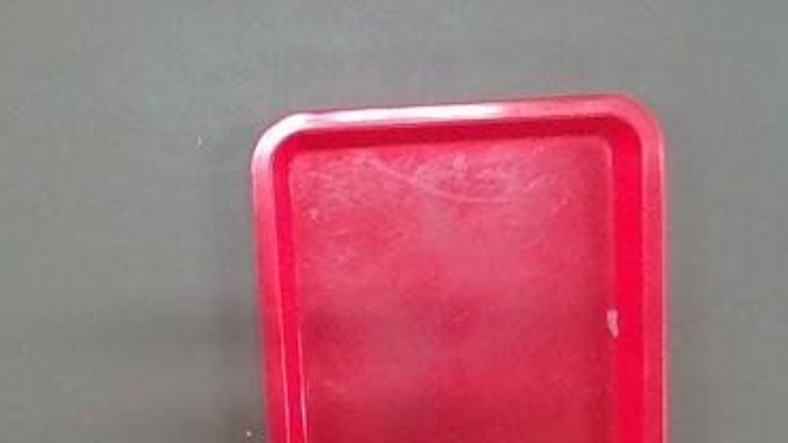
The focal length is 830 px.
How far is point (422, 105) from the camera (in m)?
0.551
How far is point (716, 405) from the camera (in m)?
0.574
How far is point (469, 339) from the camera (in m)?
0.569
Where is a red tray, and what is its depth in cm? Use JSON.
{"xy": [465, 256], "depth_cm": 56.2}
